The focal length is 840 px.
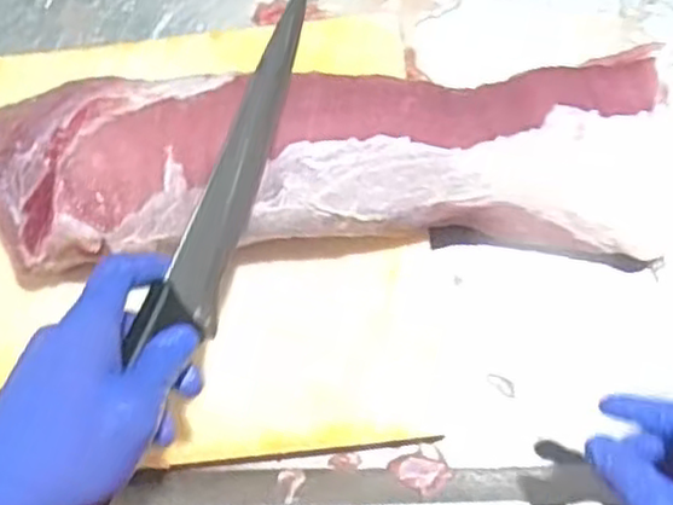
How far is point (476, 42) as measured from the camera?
64.9 cm

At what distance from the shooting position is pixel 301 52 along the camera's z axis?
611 mm

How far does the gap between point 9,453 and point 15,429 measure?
0.036 ft

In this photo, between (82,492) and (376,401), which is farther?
(376,401)

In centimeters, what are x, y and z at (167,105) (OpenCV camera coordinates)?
(-10.8, -9.4, 53.7)

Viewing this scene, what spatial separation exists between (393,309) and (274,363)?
0.292 feet

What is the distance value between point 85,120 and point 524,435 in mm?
359

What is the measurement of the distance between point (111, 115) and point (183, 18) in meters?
0.151

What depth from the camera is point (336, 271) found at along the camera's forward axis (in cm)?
57.5

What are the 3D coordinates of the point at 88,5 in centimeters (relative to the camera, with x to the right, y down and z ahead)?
(-19.3, -19.2, 65.4)

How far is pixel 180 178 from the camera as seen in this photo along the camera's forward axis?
515mm

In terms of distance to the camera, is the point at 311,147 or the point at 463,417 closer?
the point at 311,147

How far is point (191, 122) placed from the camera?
0.532 metres

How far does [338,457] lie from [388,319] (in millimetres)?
99

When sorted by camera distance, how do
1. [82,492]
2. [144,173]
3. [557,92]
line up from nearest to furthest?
[82,492], [144,173], [557,92]

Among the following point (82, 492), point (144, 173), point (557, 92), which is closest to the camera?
point (82, 492)

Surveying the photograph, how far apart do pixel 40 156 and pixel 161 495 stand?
232 mm

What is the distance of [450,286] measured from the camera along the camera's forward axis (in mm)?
598

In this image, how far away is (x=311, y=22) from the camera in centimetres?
63.2

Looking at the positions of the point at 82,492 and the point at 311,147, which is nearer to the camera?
the point at 82,492

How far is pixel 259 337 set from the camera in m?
0.569

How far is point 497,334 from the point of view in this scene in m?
0.591

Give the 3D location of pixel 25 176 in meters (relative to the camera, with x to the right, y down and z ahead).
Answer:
(-0.194, -0.047, 0.524)
